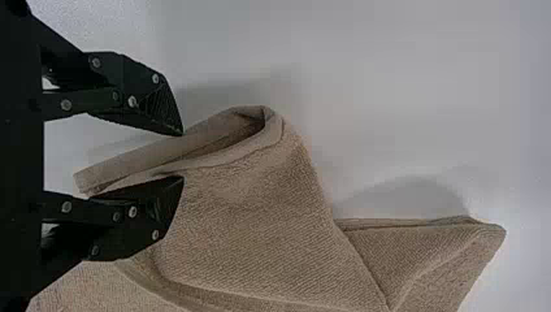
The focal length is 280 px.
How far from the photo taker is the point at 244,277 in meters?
0.208

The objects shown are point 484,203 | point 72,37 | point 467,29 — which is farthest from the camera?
point 484,203

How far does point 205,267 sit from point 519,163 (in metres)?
0.276

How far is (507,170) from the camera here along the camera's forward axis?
0.800 ft

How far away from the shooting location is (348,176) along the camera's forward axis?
0.229 m

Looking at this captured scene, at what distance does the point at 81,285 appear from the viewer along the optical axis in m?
0.229

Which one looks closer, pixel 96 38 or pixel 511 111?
pixel 96 38

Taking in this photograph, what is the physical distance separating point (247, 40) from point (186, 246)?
0.515 ft

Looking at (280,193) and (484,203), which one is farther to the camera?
(484,203)

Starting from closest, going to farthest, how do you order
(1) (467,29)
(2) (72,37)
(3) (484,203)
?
(2) (72,37), (1) (467,29), (3) (484,203)

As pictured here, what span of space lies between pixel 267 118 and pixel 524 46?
0.650ft

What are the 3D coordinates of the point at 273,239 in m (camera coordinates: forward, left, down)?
(0.213, 0.005, 0.064)

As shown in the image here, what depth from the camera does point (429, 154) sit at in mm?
230

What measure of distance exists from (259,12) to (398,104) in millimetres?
120

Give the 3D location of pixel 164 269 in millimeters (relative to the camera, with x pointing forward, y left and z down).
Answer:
(215, 89, 88)

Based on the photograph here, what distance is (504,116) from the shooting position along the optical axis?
22.5 cm

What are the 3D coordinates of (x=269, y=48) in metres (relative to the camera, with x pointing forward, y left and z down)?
(0.190, 0.007, -0.071)

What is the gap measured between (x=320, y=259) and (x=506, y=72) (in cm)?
19.9

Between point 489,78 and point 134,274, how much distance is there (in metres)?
0.310

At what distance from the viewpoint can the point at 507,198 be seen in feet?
0.833

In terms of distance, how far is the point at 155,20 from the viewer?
0.177m

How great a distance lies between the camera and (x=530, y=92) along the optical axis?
22.1 cm
